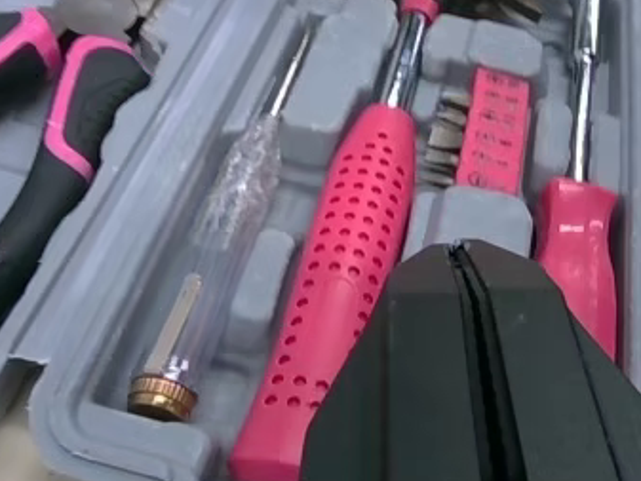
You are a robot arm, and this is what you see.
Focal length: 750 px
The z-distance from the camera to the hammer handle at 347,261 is 16.3 cm.
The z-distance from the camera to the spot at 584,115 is 20.4 cm.
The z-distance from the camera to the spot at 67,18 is 21.0 cm.
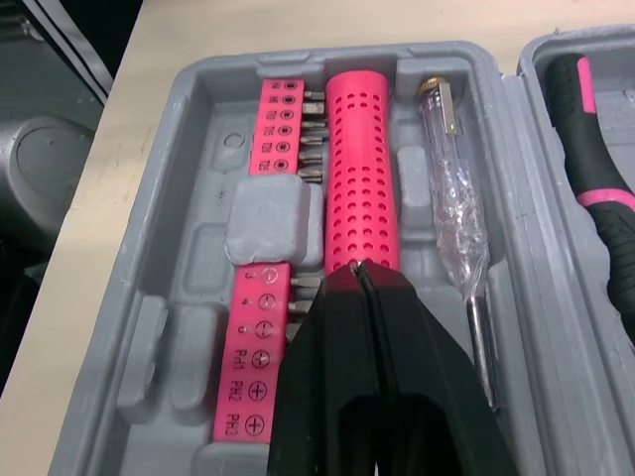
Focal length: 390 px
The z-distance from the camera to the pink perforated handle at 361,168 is 12.8 cm.
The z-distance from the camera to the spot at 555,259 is 10.9 cm.
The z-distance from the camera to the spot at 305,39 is 19.2 cm.
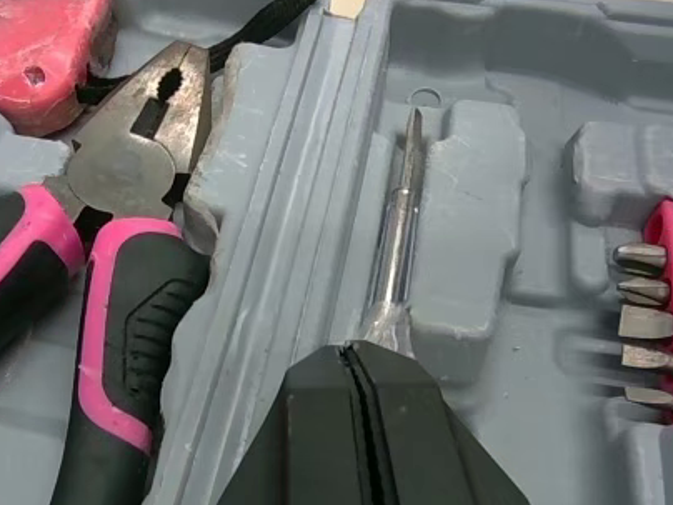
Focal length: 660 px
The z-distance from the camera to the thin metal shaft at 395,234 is 12.7 cm.
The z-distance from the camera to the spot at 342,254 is 12.2 cm.
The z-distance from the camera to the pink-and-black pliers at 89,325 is 10.9 cm.
